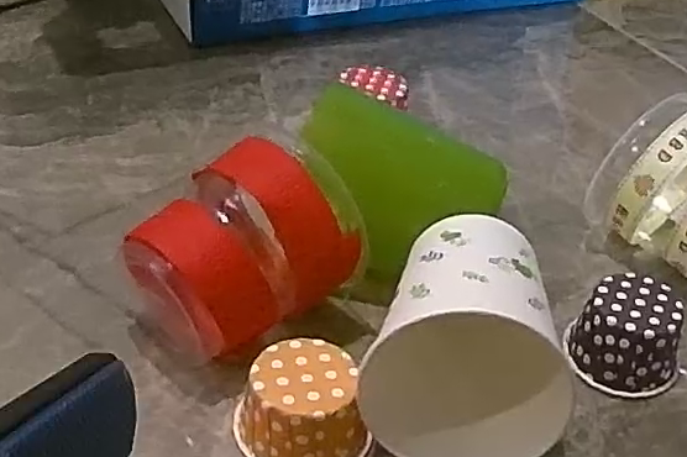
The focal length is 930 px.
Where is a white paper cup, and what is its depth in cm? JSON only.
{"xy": [467, 387], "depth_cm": 29.0}
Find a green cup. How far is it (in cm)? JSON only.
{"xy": [405, 169], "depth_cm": 36.0}
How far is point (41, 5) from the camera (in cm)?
56.5
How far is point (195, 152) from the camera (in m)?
0.451
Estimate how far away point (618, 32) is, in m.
0.647
